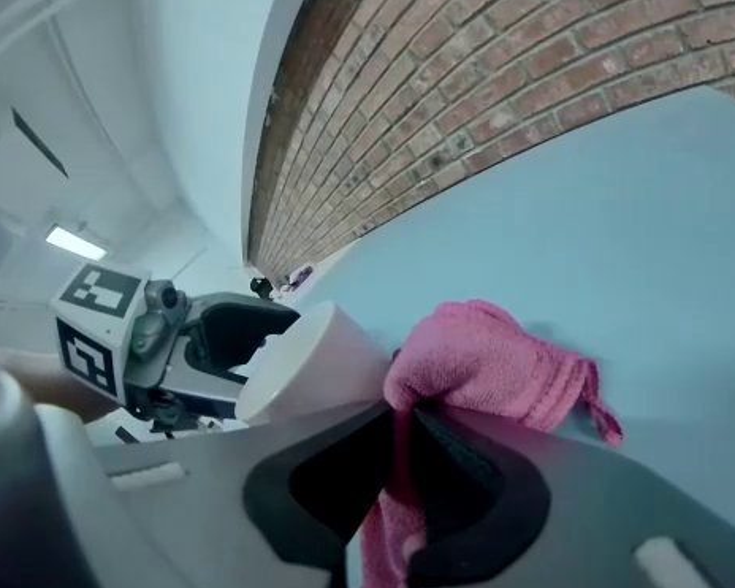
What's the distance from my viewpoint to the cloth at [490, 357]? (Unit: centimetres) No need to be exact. roughly 9 centimetres
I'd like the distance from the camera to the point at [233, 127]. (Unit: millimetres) roughly 798 millimetres
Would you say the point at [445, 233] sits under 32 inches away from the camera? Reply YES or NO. YES
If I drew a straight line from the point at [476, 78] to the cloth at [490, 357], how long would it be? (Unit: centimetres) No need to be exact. roughly 54 centimetres
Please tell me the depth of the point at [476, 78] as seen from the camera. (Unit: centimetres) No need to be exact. roughly 34 centimetres
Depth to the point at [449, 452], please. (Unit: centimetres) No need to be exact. roughly 8 centimetres
